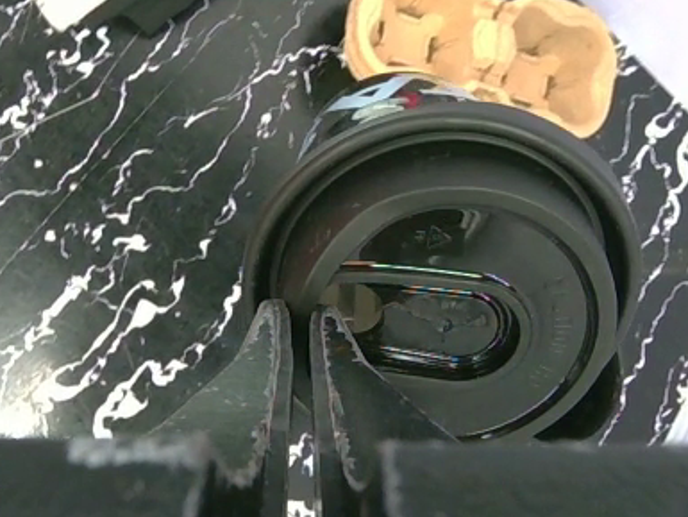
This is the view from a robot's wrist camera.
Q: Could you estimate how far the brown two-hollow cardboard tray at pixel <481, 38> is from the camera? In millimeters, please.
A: About 505mm from the camera.
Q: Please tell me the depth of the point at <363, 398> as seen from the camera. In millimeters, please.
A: About 93mm from the camera.
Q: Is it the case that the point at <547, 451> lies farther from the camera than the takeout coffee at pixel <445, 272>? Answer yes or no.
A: no
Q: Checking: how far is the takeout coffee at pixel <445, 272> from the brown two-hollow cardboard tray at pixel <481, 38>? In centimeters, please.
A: 40.0cm or so.
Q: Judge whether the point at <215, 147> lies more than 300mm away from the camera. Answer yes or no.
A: yes
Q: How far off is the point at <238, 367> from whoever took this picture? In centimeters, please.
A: 10.5cm or so.
